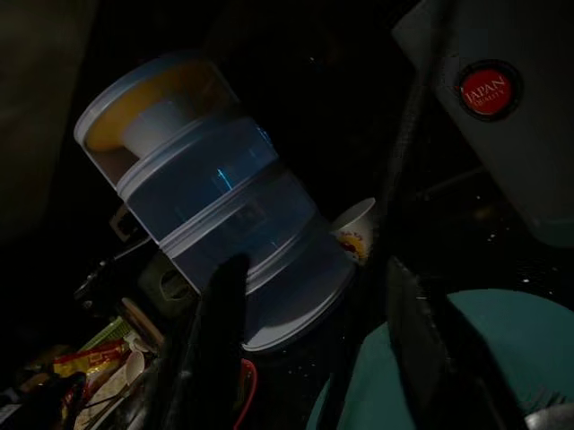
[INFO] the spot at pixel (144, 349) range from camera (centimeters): 82.1
